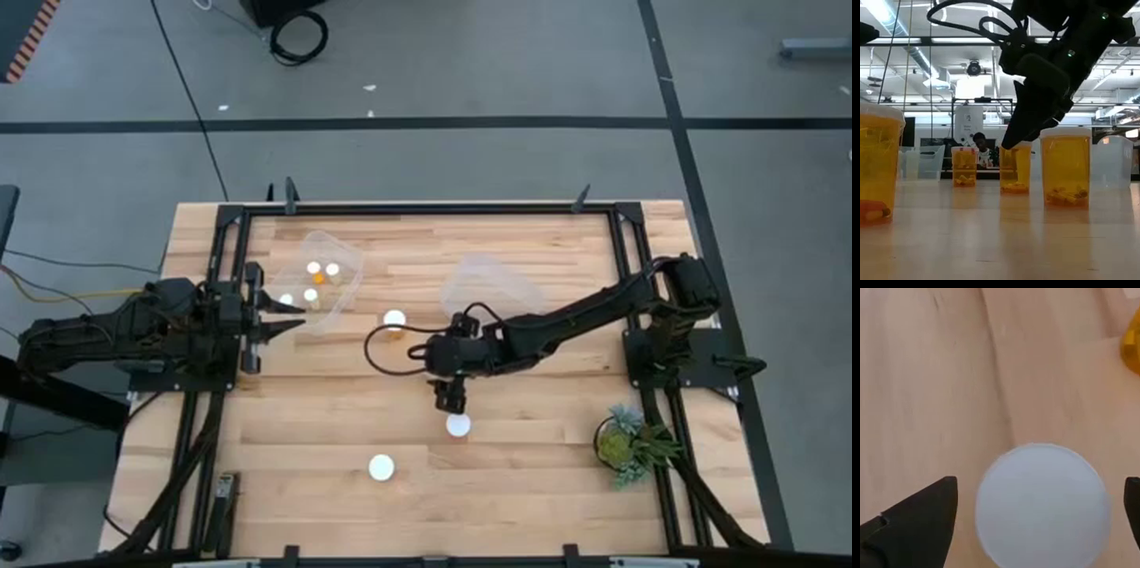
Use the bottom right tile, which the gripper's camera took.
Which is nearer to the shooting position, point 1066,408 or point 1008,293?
point 1066,408

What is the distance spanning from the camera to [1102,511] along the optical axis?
3.96 inches

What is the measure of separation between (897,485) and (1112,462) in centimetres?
12.2

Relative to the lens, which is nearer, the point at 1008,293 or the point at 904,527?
the point at 904,527

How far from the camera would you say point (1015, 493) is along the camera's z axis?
0.101 m

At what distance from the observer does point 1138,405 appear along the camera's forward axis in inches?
7.16

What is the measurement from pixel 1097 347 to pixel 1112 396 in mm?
35

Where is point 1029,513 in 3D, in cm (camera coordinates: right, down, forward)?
(1.0, 2.8, 10.0)

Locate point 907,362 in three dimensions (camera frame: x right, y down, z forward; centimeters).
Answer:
(-5.7, -4.1, 19.5)

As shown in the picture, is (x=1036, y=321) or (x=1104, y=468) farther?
(x=1036, y=321)

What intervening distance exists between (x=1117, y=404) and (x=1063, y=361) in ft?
0.140

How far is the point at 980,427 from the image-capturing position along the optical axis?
0.590 ft

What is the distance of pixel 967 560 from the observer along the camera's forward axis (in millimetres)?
159

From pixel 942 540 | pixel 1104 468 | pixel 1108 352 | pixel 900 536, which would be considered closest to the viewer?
pixel 900 536

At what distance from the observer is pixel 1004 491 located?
4.01 inches

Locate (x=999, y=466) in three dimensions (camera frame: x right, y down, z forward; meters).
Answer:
(0.000, 0.013, 0.106)

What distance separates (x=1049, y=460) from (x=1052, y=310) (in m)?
0.134

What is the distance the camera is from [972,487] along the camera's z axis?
169mm

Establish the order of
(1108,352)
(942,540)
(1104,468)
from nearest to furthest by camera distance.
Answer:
(942,540), (1104,468), (1108,352)

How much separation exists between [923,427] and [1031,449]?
9.2cm

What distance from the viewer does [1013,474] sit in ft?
0.341

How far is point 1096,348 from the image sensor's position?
0.194 meters

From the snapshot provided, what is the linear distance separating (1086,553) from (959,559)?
8.3cm
